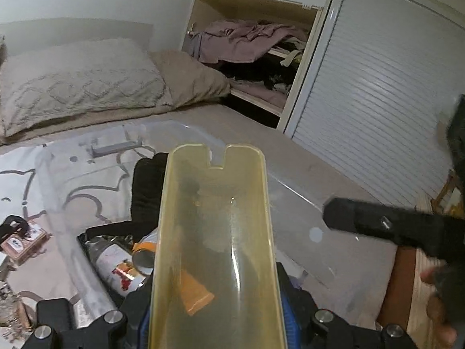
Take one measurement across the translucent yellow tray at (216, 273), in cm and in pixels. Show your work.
Real size ≈ 5.0 cm
Edge pixels: (154, 272), (277, 272)
Size in the image = 277 - 154 = 123 px
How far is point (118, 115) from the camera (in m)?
0.82
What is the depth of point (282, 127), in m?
1.02
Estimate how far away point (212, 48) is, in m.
1.11
